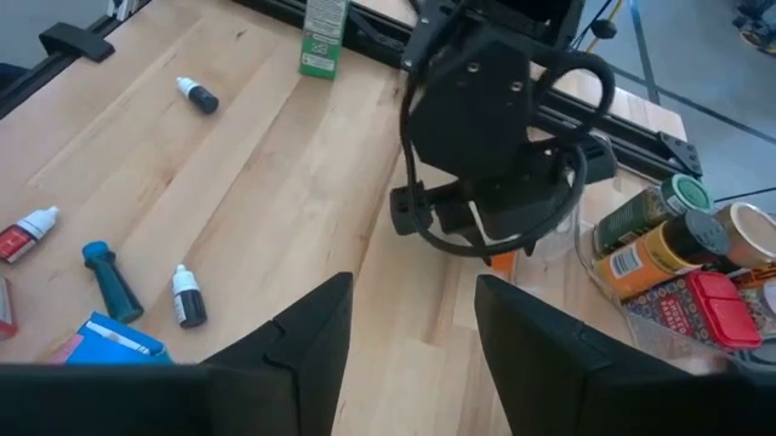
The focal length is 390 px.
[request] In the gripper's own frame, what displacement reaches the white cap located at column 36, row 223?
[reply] Left 26.6 cm, down 4.7 cm, forward 17.0 cm
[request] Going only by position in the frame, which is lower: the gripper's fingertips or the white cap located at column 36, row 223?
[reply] The gripper's fingertips
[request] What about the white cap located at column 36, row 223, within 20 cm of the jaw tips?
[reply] No
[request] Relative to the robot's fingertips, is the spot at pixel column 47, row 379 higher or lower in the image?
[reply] Lower
